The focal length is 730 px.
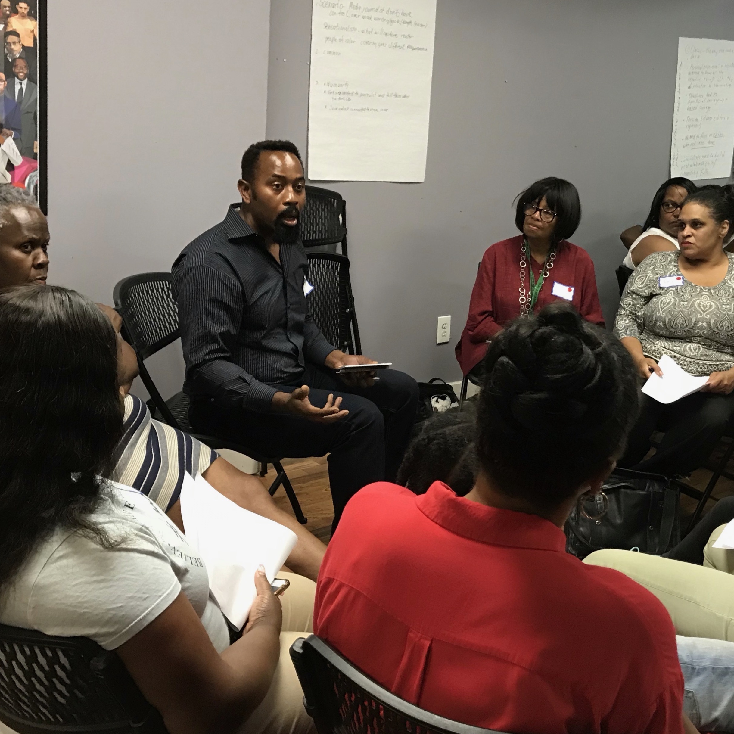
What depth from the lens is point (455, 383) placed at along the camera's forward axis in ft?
13.0

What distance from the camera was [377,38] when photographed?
313 centimetres

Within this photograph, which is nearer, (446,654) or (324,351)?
(446,654)

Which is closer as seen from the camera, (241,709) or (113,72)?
(241,709)

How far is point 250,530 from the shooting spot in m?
1.40

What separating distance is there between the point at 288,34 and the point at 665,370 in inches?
78.2

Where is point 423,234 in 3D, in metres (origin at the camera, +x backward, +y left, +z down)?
(-3.60, -0.28, -0.66)

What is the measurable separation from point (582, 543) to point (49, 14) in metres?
2.34

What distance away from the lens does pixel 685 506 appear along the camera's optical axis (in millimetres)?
2999

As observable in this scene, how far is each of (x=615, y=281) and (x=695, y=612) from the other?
3.33 metres

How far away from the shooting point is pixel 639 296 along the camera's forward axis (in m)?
3.01

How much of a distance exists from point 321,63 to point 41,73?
1.16 m

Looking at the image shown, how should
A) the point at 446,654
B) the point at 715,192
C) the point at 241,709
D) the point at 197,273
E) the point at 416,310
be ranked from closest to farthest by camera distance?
the point at 446,654
the point at 241,709
the point at 197,273
the point at 715,192
the point at 416,310

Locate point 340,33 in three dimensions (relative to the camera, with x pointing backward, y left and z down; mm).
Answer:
(-3038, 111, -1389)

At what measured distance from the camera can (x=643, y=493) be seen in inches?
92.9

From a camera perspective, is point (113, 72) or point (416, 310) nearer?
point (113, 72)

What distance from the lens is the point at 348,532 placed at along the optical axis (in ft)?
3.09

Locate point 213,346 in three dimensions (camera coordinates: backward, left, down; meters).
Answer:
(-2.20, 0.47, -0.06)

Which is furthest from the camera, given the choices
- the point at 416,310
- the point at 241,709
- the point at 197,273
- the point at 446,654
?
the point at 416,310

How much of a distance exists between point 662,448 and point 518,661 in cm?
219

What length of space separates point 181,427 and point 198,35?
1393mm

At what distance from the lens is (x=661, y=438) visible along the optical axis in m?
3.14

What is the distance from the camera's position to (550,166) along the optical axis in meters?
3.99
